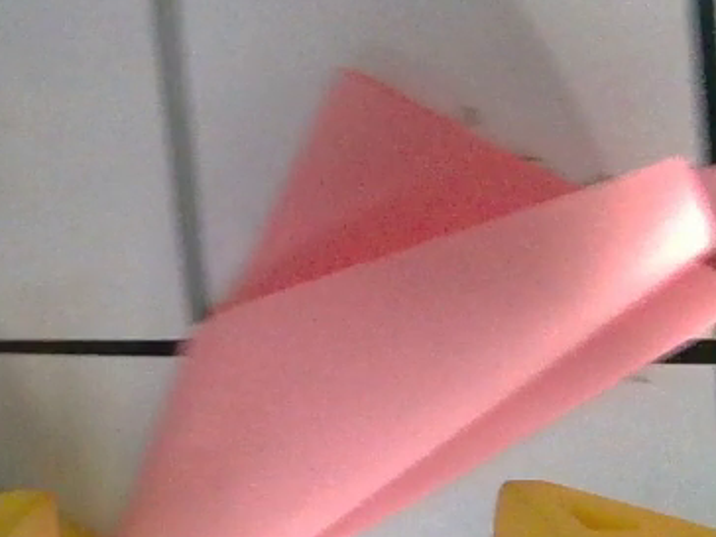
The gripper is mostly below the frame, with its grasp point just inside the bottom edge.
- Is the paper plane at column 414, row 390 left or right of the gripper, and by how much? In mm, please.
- To line the gripper up with the paper plane at column 414, row 390, it needs to move 26 millimeters right.
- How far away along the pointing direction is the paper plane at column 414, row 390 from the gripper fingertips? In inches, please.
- Measured along the approach axis, the fingertips are short of the paper plane at column 414, row 390 by 1.8 inches.
